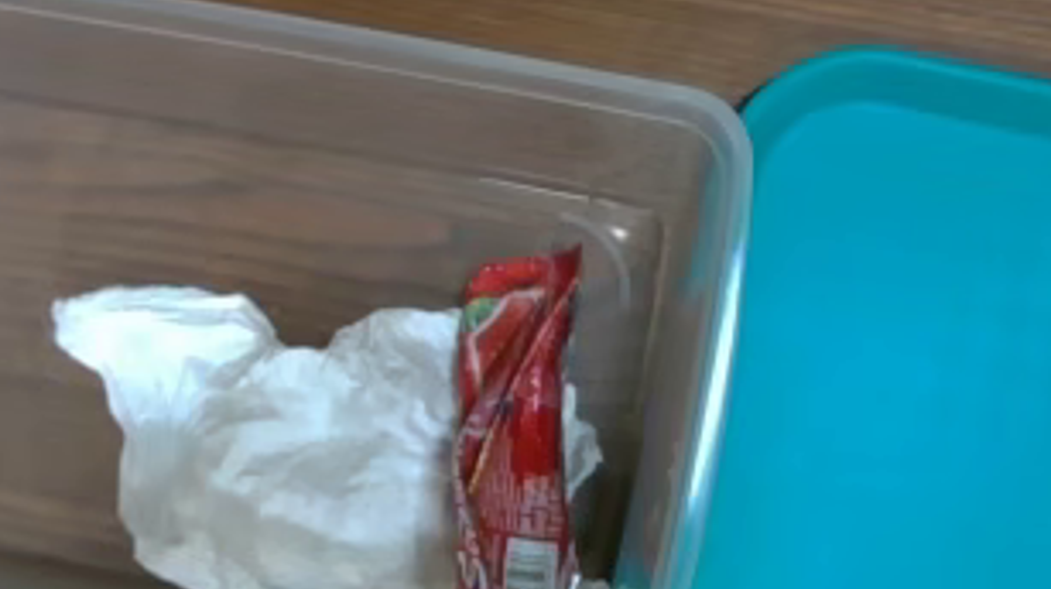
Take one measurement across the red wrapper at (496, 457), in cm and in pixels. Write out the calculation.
True span ≈ 3.4 cm
Edges: (457, 458), (563, 457)
Span in pixels = √((563 - 457)² + (458 - 457)²) = 106 px
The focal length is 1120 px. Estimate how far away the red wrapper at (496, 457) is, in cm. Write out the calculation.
Depth = focal length × true span / span in pixels = 1120 × 3.4 / 106 = 35.9 cm
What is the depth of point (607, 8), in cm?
38.5
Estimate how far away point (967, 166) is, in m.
0.374
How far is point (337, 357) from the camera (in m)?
0.355
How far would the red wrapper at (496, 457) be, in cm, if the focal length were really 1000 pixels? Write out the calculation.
Depth = focal length × true span / span in pixels = 1000 × 3.4 / 106 = 32.1 cm
